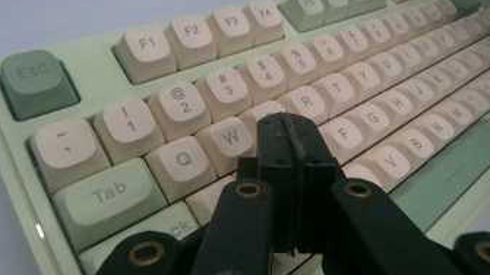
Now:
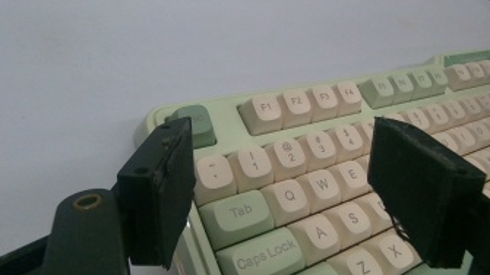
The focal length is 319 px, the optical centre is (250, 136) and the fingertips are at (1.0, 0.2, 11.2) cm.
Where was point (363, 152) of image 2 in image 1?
[287, 88]
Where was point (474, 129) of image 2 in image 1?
[420, 45]
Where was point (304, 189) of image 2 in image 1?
[205, 147]
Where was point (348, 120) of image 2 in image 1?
[267, 50]
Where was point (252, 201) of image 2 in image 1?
[127, 175]
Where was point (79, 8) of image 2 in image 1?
out of view
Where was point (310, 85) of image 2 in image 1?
[214, 8]
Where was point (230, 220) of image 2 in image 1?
[91, 208]
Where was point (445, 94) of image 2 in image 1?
[387, 7]
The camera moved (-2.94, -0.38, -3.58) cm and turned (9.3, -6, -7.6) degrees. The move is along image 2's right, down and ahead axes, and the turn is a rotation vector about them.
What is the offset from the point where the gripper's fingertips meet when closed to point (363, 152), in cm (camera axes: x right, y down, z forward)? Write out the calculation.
In image 1: (287, 88)
Lens distortion: small
Corrected for the turn = (287, 88) rotated by (-9.3, 6, 7.6) degrees = (324, 147)
Parallax in x = 324 − 363 = -39 px
Pixels from centre = 324 − 250 = 74 px
Depth = (focal length × move right − pixels from centre × move ahead) ÷ parallax = (319 × (-2.94) − 74 × (-3.58)) ÷ (-39) = (-937.86 − (-264.92)) ÷ (-39) = -672.94 ÷ (-39) = 17.3 cm
Right of the camera = (x − centre x) × depth ÷ focal length = (363 − 250) × 17.3 ÷ 319 = 6.1 cm
Down from the camera = (y − centre y) × depth ÷ focal length = (152 − 136) × 17.3 ÷ 319 = 0.9 cm
From the fingertips = (right, down, depth) − fingertips = (6.1, 0.9, 17.3) − (1.0, 0.2, 11.2) = (5.1, 0.7, 6.1) cm
Between the fingers? no
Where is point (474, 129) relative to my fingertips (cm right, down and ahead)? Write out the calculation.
In image 1: (420, 45)
Lens distortion: small
Corrected for the turn = (420, 45) rotated by (-9.3, 6, 7.6) degrees = (468, 121)
Parallax in y = 121 − 129 = -8 px, too small to triangulate
Depth by eye ≈ 20.3 cm
Right of the camera ≈ 14.5 cm
Down from the camera ≈ -0.4 cm
From the fingertips = (right, down, depth) − fingertips = (14.5, -0.4, 20.3) − (1.0, 0.2, 11.2) = (13.5, -0.6, 9.1) cm
Between the fingers? no
